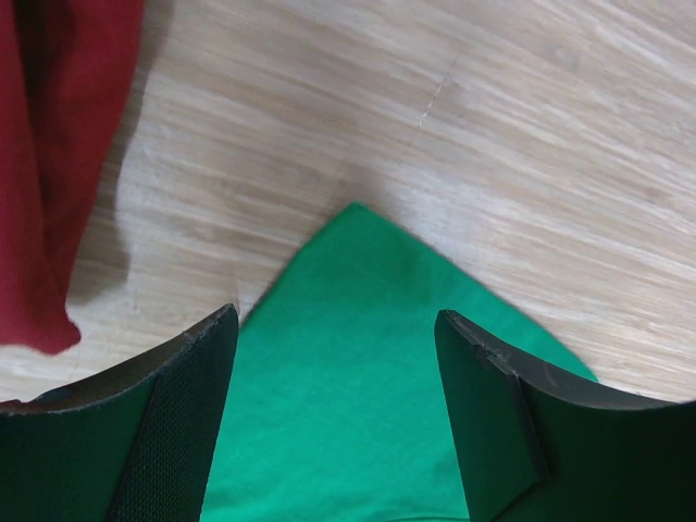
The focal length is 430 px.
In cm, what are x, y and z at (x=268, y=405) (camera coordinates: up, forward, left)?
(-5.8, 17.3, 3.3)

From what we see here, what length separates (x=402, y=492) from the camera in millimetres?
208

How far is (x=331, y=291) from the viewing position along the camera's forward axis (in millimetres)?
157

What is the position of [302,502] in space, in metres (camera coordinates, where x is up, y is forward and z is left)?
(-0.113, 0.200, 0.022)

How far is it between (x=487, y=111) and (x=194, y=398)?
12.2 centimetres

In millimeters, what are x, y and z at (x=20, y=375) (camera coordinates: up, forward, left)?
(-40, 152, 118)

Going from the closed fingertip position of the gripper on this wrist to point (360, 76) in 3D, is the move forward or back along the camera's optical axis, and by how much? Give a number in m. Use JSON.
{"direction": "back", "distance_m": 0.021}

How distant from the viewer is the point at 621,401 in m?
0.064

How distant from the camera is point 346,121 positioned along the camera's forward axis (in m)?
0.133

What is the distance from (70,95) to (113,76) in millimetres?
11

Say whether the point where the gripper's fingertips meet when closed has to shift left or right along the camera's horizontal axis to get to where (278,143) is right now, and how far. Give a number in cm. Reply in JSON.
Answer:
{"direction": "left", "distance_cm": 1.8}

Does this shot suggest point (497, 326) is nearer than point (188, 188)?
No

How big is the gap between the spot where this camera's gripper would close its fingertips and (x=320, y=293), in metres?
0.012

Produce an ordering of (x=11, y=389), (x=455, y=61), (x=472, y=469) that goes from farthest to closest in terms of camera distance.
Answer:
(x=11, y=389) > (x=455, y=61) > (x=472, y=469)

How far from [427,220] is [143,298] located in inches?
4.05

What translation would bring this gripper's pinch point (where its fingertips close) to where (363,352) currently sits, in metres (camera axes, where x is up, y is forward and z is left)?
(-0.017, 0.021, -0.009)

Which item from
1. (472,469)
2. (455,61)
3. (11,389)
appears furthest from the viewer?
(11,389)

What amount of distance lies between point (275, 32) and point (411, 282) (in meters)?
0.094

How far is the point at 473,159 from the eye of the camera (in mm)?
145

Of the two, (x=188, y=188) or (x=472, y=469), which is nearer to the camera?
(x=472, y=469)

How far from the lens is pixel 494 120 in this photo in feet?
0.459

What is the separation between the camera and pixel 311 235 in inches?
5.78

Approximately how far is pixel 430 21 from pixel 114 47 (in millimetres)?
86

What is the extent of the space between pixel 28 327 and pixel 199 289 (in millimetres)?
50

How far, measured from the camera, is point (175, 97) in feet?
0.402

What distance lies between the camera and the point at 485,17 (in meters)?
0.127

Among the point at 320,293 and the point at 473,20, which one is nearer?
the point at 473,20
